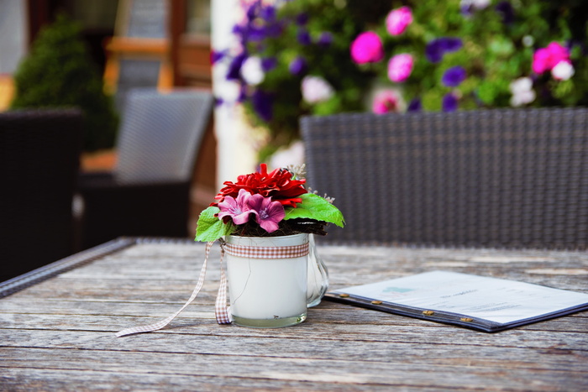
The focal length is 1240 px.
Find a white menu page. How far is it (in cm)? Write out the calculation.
Position in the image: (471, 296)
Edge pixels: (333, 291), (587, 304)
Apparent span = sqrt((587 - 333)^2 + (304 - 291)^2) = 254 px
True span: about 27.2 cm
Distance from the camera = focal length * true span / apparent span = 1240 * 27.2 / 254 = 132.8 cm
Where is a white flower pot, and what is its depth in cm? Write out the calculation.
Position in the image: (267, 284)
Edge pixels: (264, 237), (270, 326)
Apparent span = sqrt((270 - 264)^2 + (326 - 237)^2) = 89 px
True span: about 8.9 cm
Distance from the camera = focal length * true span / apparent span = 1240 * 8.9 / 89 = 124.0 cm
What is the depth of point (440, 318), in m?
1.23
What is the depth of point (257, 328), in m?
1.23
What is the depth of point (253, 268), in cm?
122.2
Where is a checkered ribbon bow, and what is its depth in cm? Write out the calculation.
Position in the image: (222, 289)
Edge pixels: (118, 336), (307, 243)
Apparent span = sqrt((307 - 118)^2 + (336 - 243)^2) = 211 px
True span: about 20.9 cm
Distance from the camera = focal length * true span / apparent span = 1240 * 20.9 / 211 = 122.8 cm
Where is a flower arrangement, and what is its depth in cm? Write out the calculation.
Position in the image: (266, 207)
Edge pixels: (201, 214), (332, 201)
Apparent span = sqrt((332 - 201)^2 + (214 - 201)^2) = 132 px
True span: about 13.0 cm
Distance from the camera = focal length * true span / apparent span = 1240 * 13.0 / 132 = 122.1 cm
